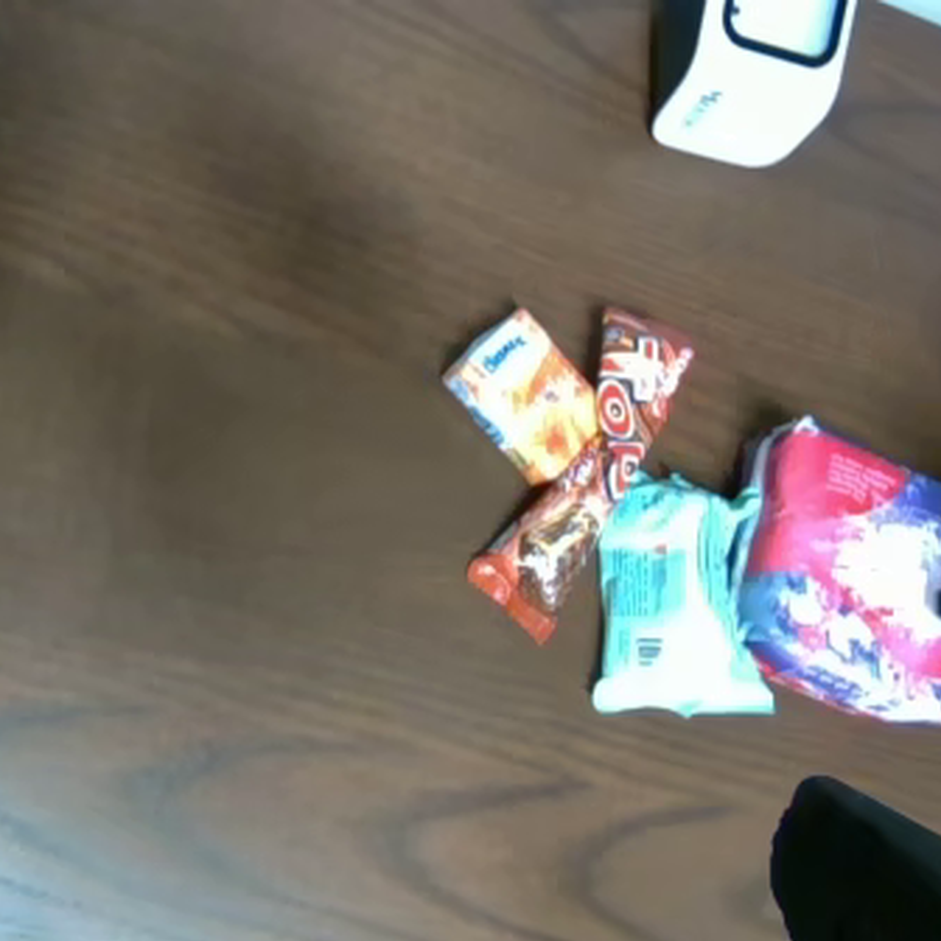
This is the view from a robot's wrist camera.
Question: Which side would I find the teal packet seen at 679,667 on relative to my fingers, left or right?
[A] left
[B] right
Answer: [B]

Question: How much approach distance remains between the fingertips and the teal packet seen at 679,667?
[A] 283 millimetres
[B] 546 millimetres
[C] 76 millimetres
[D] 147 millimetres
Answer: [A]

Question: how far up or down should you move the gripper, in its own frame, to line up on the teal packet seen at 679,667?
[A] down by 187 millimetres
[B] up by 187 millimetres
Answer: [A]

